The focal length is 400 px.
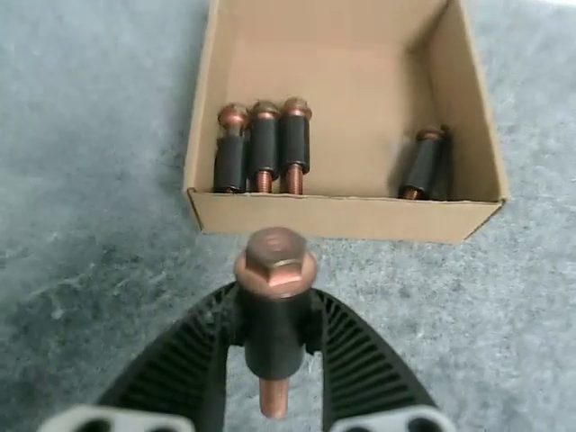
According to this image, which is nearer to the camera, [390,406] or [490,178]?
[390,406]

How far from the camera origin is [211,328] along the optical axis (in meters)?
0.10

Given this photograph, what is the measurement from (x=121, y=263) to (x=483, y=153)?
0.649 ft

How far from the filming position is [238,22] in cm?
27.7

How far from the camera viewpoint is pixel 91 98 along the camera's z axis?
262mm

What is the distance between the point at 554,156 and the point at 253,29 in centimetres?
21.8

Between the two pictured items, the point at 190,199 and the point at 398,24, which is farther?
the point at 398,24

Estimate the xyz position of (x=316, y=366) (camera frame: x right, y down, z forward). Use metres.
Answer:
(0.008, 0.074, 0.201)

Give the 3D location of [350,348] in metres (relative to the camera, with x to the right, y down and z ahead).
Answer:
(0.012, 0.031, 0.097)

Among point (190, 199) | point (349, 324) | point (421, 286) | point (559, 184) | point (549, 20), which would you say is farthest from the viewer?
point (549, 20)

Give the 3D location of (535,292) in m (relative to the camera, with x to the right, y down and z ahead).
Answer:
(0.130, 0.042, 0.225)

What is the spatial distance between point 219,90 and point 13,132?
12.8cm

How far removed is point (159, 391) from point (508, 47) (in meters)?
0.33

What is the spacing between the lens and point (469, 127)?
227 mm

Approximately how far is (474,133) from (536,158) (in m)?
0.07

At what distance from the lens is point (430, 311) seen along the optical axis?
0.708 feet

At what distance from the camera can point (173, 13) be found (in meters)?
0.30

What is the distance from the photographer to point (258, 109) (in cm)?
24.1

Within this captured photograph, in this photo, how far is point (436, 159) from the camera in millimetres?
239

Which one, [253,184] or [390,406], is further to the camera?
[253,184]

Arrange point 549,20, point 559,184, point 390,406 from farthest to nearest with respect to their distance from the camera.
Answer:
1. point 549,20
2. point 559,184
3. point 390,406

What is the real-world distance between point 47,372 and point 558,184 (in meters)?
0.30

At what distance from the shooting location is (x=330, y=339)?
10.1 centimetres
